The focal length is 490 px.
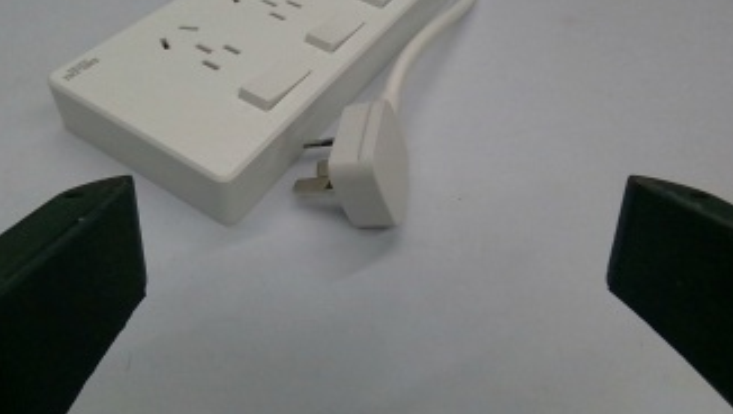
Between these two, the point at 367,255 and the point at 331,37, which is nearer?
the point at 367,255

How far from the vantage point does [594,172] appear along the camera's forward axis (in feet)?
0.69

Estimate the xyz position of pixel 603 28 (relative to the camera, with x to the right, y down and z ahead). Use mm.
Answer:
(136, -103, 282)

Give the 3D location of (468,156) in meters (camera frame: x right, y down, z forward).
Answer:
(0.043, -0.022, 0.208)

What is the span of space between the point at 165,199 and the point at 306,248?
0.06m

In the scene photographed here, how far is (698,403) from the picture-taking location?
0.16 metres

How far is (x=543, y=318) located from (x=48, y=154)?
0.19 m

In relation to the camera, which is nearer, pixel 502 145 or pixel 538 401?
pixel 538 401

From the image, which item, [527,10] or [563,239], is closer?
[563,239]

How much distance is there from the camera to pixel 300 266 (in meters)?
0.17

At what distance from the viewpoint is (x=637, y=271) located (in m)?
0.09

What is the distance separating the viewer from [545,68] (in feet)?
0.83

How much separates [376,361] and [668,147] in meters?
0.17

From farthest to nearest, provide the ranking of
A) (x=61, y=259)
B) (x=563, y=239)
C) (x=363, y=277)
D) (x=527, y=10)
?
1. (x=527, y=10)
2. (x=563, y=239)
3. (x=363, y=277)
4. (x=61, y=259)

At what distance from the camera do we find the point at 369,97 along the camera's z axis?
222mm

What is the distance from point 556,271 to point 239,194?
0.12 meters

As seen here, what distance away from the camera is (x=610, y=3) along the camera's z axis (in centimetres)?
30.1

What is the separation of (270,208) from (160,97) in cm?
5.6

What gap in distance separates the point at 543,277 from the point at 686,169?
9.9 centimetres

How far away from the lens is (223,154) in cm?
16.0

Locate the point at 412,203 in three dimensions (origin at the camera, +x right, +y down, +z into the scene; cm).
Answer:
(1.7, -0.1, 18.9)

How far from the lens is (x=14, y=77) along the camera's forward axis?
201 millimetres

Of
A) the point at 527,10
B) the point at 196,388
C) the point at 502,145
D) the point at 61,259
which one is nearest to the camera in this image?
the point at 61,259
